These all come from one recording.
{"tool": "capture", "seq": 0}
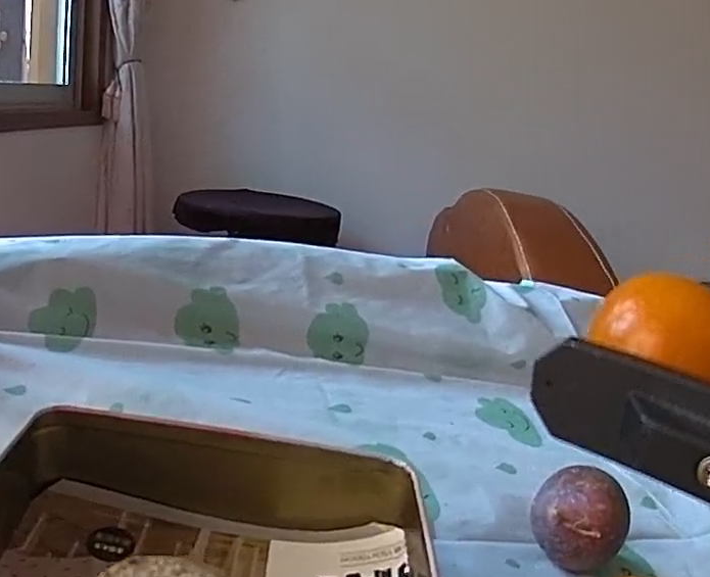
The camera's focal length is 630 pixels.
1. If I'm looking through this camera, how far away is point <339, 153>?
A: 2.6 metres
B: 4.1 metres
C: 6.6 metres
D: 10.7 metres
A
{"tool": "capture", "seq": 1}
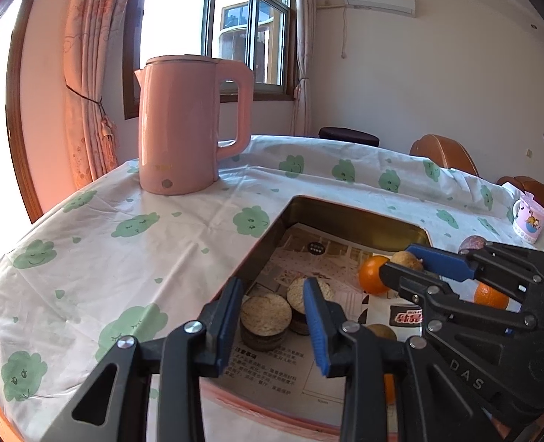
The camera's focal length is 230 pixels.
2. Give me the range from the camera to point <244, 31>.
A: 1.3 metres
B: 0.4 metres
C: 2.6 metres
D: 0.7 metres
A
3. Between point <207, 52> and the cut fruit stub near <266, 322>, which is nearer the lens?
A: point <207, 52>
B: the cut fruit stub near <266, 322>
B
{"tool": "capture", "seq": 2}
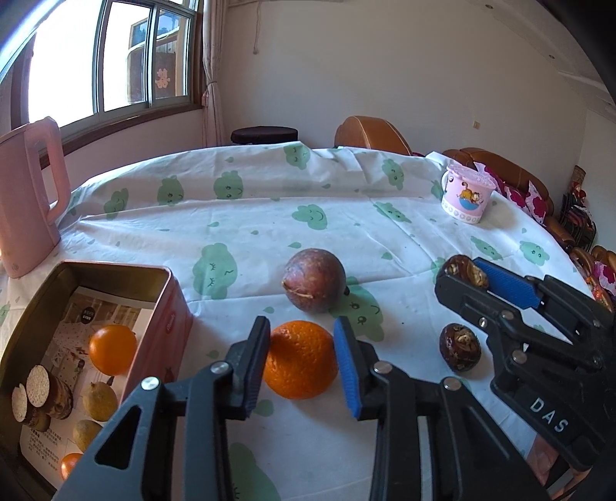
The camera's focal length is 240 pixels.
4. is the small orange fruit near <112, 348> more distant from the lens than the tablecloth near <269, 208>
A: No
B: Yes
A
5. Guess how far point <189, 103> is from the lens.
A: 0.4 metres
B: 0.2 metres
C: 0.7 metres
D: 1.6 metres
D
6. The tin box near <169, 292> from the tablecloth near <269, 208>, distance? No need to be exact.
0.2 metres
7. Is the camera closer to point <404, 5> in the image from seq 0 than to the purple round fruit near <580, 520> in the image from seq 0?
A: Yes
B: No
B
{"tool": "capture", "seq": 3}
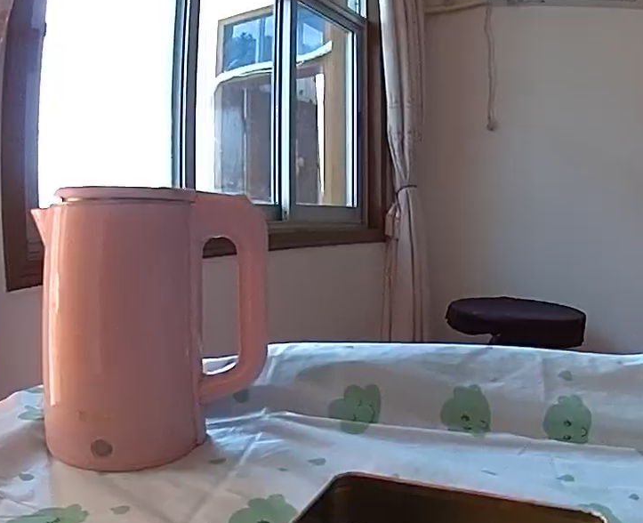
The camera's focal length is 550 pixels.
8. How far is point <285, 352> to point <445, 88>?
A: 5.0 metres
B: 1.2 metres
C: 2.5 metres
C
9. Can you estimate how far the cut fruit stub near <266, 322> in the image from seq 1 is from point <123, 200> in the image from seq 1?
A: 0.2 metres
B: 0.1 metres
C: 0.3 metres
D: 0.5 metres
C
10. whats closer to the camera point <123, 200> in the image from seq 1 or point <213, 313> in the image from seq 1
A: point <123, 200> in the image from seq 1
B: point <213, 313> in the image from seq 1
B
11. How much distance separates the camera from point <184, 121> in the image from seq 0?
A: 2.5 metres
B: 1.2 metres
A
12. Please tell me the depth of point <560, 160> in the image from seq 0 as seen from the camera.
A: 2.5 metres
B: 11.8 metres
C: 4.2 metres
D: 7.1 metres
A
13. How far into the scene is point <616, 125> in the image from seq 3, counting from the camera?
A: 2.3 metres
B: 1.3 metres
A
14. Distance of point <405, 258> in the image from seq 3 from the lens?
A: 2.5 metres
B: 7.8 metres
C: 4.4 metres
A
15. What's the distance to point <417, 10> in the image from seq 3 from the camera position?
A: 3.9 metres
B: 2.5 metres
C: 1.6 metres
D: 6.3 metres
B
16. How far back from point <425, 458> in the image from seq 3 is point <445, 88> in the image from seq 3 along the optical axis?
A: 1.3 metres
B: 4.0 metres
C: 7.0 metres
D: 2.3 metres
D
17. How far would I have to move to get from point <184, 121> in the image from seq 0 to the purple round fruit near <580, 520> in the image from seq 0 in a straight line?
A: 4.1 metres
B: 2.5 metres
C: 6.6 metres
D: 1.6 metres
B
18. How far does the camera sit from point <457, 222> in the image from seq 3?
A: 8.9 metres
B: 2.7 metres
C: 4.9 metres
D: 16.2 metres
B
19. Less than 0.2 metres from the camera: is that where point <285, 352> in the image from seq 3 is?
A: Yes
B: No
B
